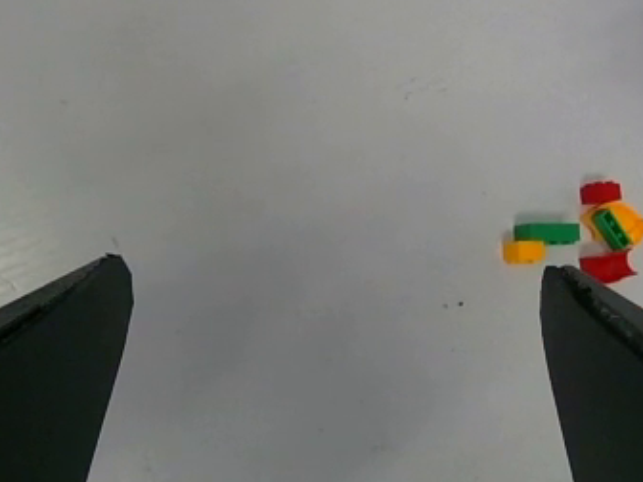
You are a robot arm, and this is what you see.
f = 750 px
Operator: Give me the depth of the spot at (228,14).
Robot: 0.359 m
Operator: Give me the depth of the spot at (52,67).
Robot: 0.331 m
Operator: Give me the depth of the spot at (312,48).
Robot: 0.372 m
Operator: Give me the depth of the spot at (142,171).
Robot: 0.340 m
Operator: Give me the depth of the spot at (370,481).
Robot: 0.365 m
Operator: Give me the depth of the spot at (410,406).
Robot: 0.375 m
